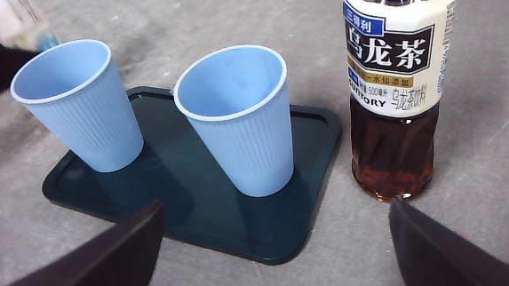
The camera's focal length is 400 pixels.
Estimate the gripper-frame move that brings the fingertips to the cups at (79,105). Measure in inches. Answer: left 6.2, down 1.4, forward 7.8
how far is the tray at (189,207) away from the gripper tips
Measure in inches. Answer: 9.2
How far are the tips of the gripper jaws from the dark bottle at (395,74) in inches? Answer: 5.0
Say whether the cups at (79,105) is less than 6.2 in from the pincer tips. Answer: nope
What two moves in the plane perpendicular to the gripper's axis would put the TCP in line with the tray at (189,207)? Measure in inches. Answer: left 2.9, down 4.8
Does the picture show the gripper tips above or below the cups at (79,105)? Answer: below
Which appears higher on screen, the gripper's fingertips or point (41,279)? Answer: the gripper's fingertips
